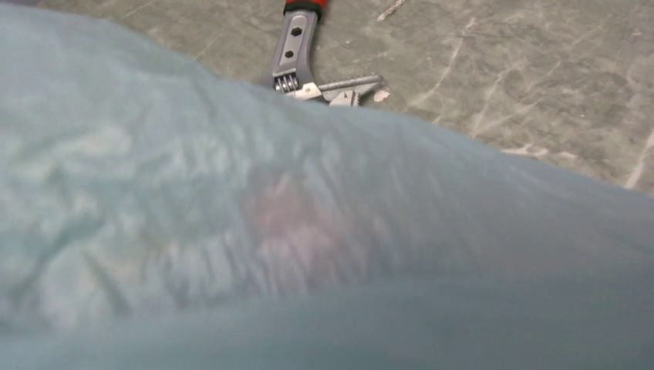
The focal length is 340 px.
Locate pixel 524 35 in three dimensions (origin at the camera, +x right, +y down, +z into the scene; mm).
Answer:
(131, -101, 227)

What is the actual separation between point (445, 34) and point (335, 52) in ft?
0.26

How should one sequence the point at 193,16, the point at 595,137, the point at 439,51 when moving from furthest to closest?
1. the point at 193,16
2. the point at 439,51
3. the point at 595,137

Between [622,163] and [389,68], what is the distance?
15.0cm

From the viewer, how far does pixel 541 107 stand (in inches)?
8.16

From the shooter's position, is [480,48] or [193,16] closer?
[480,48]

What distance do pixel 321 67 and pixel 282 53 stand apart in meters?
0.03

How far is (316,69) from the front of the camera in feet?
0.80

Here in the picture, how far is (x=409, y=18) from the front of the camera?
246mm

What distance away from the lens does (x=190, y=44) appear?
0.889ft

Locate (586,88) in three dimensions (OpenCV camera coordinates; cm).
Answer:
(15.9, -6.0, 20.8)

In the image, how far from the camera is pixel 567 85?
0.689 ft

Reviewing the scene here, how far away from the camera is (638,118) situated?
196 mm

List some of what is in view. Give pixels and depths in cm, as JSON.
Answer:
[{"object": "red-handled wrench", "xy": [297, 46], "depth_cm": 24.0}]

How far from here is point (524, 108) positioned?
209 millimetres

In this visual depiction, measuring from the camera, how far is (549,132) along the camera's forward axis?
0.661ft

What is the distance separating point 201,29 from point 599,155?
0.30m

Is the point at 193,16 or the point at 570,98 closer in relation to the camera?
the point at 570,98
